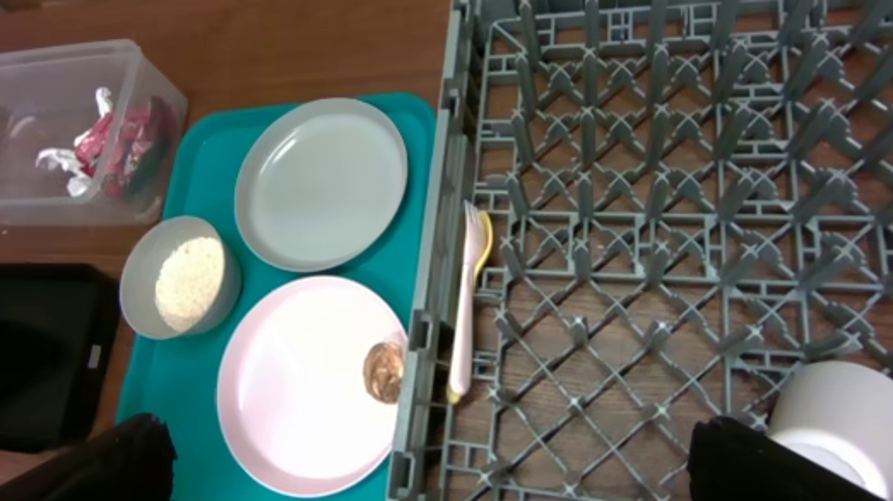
Is the target, the white cup, left or right of where the fingers are? Answer in a sentence. -> It's right for the white cup.
What forward distance along the tool axis separates the fingertips from the white cup? No need to be exact. Tell me briefly. -> The white cup: 15 cm.
